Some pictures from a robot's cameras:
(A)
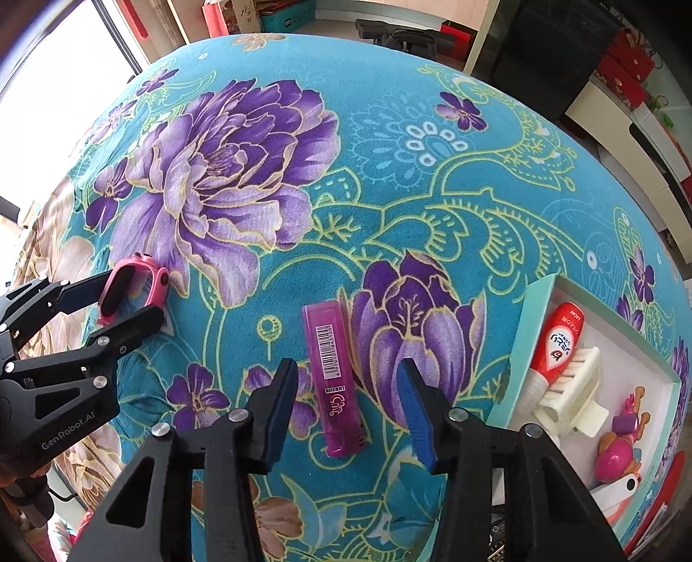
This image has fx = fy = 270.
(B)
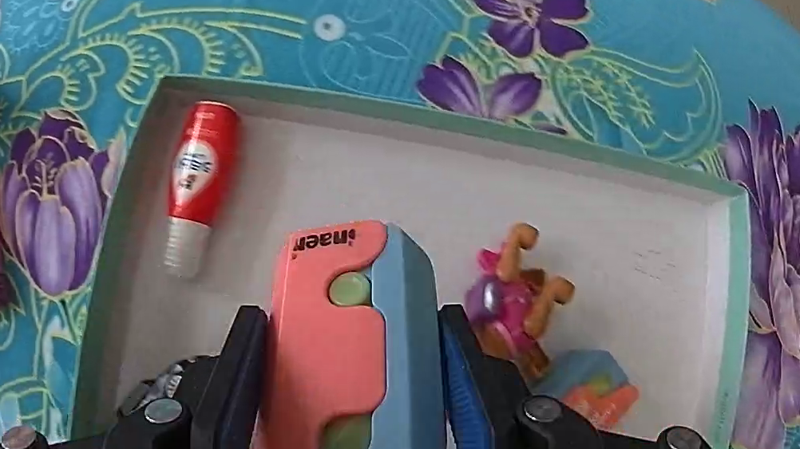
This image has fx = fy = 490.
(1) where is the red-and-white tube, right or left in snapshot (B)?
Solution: left
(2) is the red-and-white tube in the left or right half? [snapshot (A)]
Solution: right
